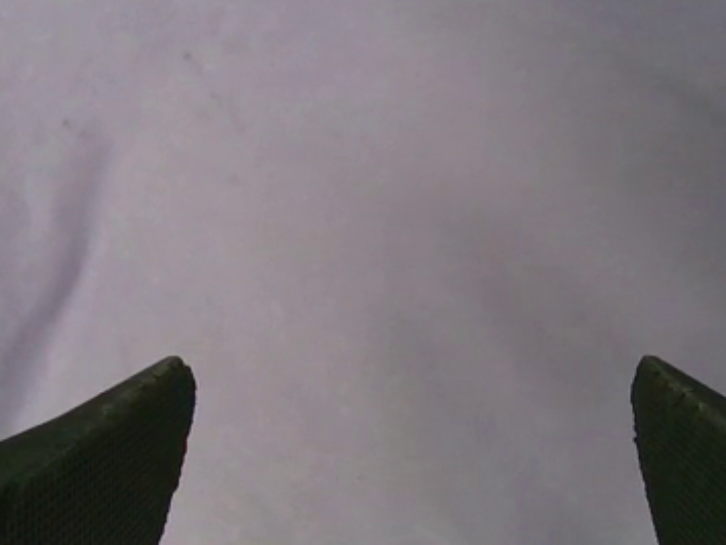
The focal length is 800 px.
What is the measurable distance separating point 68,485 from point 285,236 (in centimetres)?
15.9

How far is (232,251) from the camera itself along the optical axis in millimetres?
266

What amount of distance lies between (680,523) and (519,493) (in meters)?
0.11

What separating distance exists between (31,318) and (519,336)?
0.648 ft

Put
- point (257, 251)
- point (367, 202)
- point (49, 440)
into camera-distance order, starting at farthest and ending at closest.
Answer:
1. point (257, 251)
2. point (367, 202)
3. point (49, 440)

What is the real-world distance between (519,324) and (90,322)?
16.6 centimetres

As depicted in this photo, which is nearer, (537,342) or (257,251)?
(537,342)

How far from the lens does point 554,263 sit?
0.698ft

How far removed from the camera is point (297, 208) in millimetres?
251

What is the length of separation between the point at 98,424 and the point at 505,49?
149 mm

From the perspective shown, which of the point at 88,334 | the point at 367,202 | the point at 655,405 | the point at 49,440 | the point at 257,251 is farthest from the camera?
the point at 88,334

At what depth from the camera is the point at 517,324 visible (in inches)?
8.65

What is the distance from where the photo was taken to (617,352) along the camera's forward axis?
207 millimetres

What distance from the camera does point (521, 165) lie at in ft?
0.70

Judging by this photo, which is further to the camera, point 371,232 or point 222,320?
point 222,320

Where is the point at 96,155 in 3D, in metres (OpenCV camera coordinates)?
(-0.095, -0.042, 0.292)

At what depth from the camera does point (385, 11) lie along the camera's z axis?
229 millimetres

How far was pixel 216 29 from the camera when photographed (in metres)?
0.26

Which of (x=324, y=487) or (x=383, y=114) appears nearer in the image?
(x=383, y=114)

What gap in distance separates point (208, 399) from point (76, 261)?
75 millimetres

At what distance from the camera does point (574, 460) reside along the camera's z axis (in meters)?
0.22

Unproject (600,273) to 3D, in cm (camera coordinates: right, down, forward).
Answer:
(6.3, 0.0, 20.7)

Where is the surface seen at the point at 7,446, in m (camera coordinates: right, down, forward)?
(-0.045, 0.022, 0.104)
